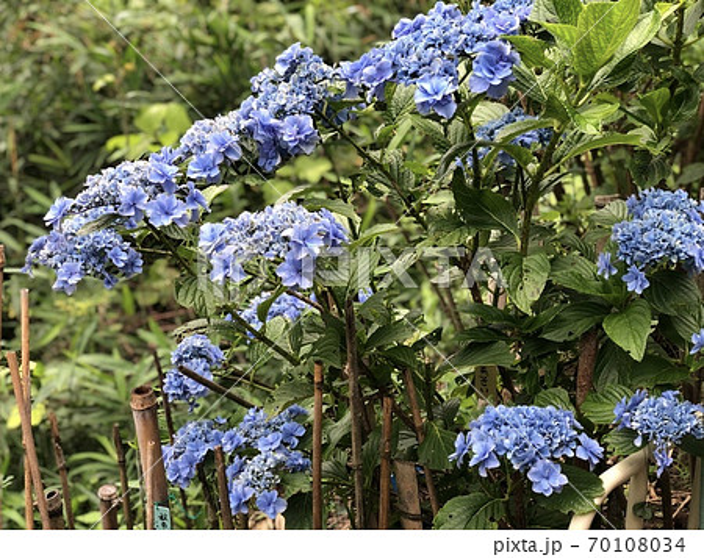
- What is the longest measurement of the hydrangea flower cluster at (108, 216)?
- 0.22 m
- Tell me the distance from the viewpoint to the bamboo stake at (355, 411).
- 1.90 m
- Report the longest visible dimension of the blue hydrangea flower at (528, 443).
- 0.17 m
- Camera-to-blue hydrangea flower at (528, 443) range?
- 1.81 m
